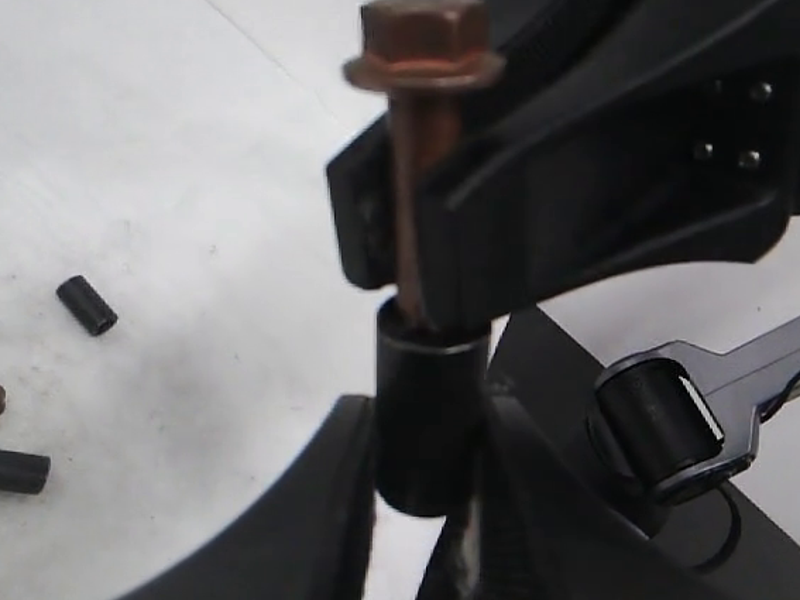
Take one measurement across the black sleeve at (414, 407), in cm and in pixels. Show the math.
True size ≈ 1.7 cm
Endpoints: (376, 406), (483, 411)
Size in the image = sqrt((483 - 376)^2 + (411 - 406)^2) = 107 px
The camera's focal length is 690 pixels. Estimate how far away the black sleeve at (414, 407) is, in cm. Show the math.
Distance = focal length * true size / size in the image = 690 * 1.7 / 107 = 11.0 cm
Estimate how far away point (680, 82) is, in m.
0.095
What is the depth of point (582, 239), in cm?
10.5
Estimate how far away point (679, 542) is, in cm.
64.7
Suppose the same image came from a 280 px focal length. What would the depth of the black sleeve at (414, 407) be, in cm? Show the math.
Distance = focal length * true size / size in the image = 280 * 1.7 / 107 = 4.4 cm
